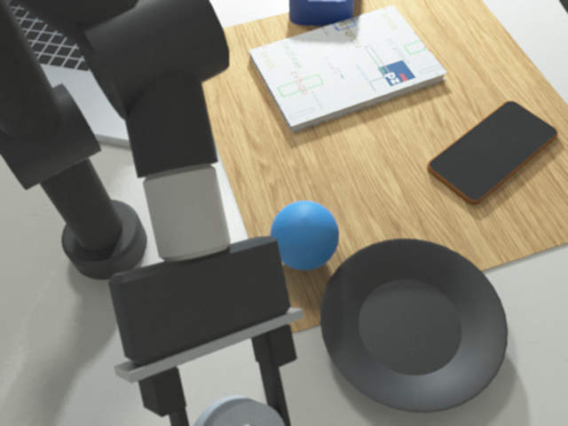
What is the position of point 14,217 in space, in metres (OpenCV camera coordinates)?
(-0.292, 0.005, 0.636)

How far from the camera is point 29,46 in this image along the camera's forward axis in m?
0.386

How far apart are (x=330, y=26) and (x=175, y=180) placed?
51.5cm

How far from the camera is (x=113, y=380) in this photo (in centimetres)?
53.3

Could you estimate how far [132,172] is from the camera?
2.170 feet

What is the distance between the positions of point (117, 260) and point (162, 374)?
0.918ft

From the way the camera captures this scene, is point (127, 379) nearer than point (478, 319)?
Yes

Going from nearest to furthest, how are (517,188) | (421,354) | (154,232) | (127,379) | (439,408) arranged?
(127,379) → (154,232) → (439,408) → (421,354) → (517,188)

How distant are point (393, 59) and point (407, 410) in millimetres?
424

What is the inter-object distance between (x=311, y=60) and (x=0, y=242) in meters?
0.414

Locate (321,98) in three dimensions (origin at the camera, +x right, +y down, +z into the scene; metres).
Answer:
(0.044, -0.134, 0.691)

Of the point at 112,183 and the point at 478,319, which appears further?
the point at 112,183

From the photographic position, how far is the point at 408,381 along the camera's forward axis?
51.2 cm

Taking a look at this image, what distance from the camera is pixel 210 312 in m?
0.323

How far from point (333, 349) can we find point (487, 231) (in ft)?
0.685

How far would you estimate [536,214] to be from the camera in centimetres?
60.6

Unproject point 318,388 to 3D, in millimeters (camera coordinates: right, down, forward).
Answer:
(30, 156, 521)

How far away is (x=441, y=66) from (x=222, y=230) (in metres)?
0.486

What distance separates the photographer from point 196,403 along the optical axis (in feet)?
1.702

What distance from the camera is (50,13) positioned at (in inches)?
11.58

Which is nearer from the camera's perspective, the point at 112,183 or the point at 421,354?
the point at 421,354

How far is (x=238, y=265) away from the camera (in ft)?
1.098

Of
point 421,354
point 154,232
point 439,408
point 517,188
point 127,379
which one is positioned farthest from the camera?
point 517,188
